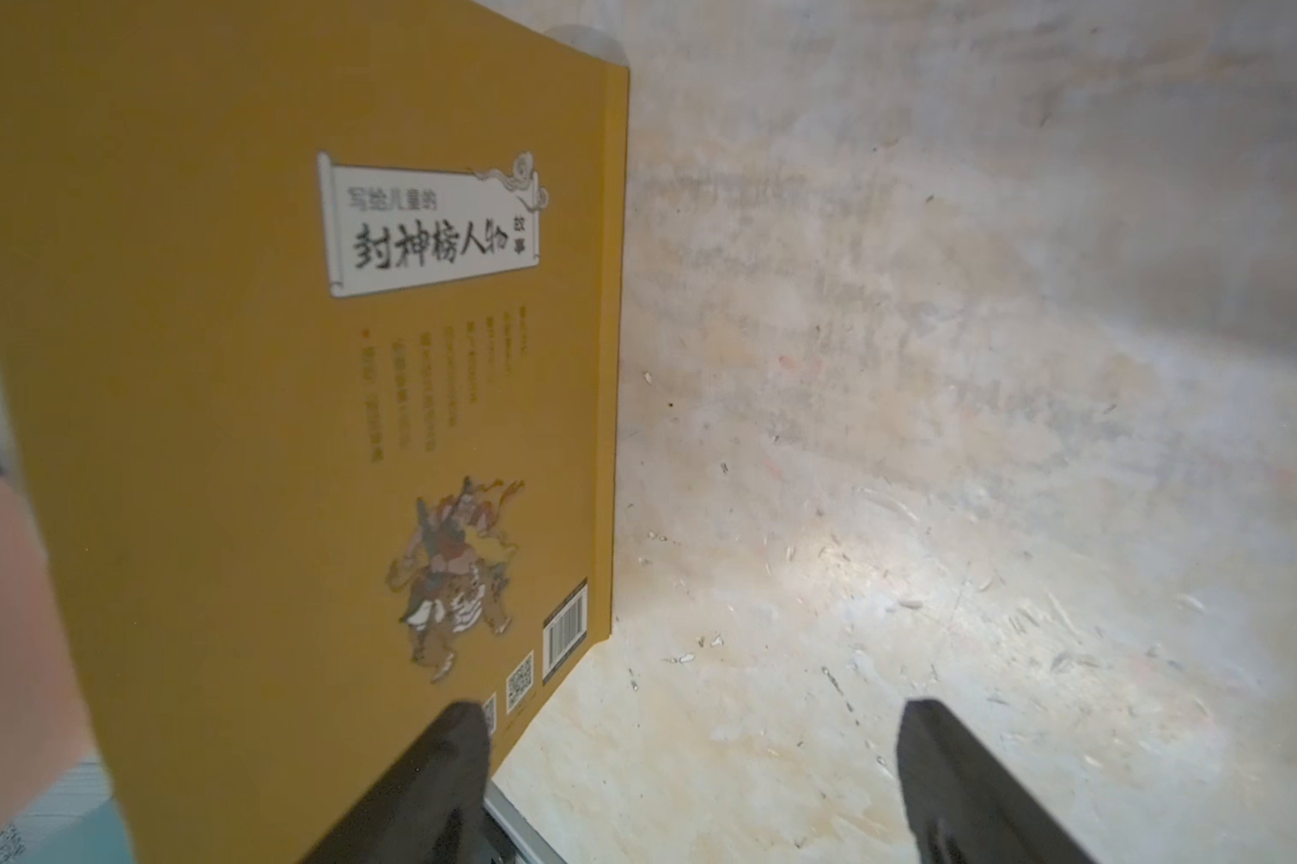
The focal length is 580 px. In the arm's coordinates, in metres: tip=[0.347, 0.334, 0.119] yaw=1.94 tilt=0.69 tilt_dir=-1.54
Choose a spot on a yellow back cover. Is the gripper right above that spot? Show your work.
Yellow back cover: at (278, 368)
Going straight down, the gripper lands at: (905, 484)
Gap right in the image ≈ -0.089 m
Gap up in the image ≈ 0.043 m
Image right, in the arm's axes = (cos(yaw), sin(yaw)) = (cos(1.94), sin(1.94)) = (-0.361, 0.933)
Image up, in the arm's axes = (-sin(yaw), cos(yaw)) = (-0.933, -0.361)
Move = gap right × image right + gap up × image up = -0.089 × (-0.361, 0.933) + 0.043 × (-0.933, -0.361) = (-0.008, -0.099) m
Goal = tip + move = (0.347, 0.334) + (-0.008, -0.099) = (0.339, 0.235) m
Length of the move = √((-0.008)² + (-0.099)²) = 0.099 m
Lined up (within 0.02 m)? 0.099 ≥ 0.02, so no
